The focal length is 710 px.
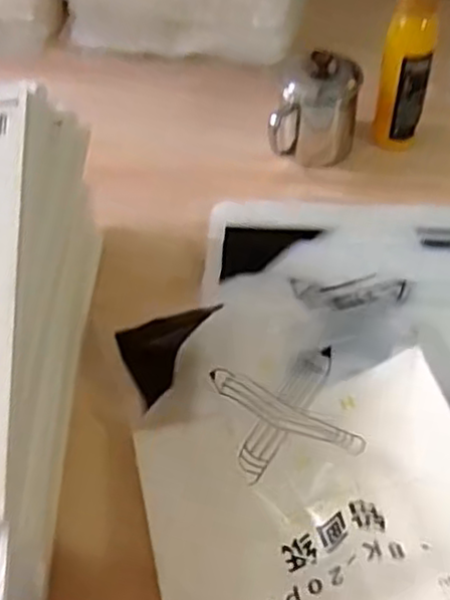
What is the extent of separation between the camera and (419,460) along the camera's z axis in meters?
0.514

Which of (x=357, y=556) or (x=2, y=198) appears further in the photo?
(x=2, y=198)

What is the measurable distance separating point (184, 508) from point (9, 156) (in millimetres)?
295

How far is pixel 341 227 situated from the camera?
72.7 centimetres

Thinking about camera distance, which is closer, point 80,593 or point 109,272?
point 80,593

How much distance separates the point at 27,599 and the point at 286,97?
0.544 metres

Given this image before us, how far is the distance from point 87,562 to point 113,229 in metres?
0.354

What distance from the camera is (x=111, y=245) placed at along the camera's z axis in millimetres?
759

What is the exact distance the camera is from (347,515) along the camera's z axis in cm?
46.4

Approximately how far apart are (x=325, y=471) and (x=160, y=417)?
151 mm

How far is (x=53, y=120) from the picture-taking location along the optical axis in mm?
623

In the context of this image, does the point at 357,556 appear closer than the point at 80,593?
Yes

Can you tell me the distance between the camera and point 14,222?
20.39 inches

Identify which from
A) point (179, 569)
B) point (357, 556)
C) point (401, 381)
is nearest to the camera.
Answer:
point (357, 556)

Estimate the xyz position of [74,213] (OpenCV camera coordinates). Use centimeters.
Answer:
(-13.0, -7.3, 63.7)

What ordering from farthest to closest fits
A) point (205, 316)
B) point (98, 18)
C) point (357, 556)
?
point (98, 18) → point (205, 316) → point (357, 556)

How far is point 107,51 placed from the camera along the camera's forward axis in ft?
3.061

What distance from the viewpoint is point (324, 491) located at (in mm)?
490

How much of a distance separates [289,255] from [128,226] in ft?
0.587

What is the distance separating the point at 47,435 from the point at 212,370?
5.52 inches

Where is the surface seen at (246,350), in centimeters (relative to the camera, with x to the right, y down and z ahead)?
(1.9, 4.4, 60.2)

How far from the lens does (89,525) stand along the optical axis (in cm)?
54.7

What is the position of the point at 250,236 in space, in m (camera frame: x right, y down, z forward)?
(0.027, -0.062, 0.721)
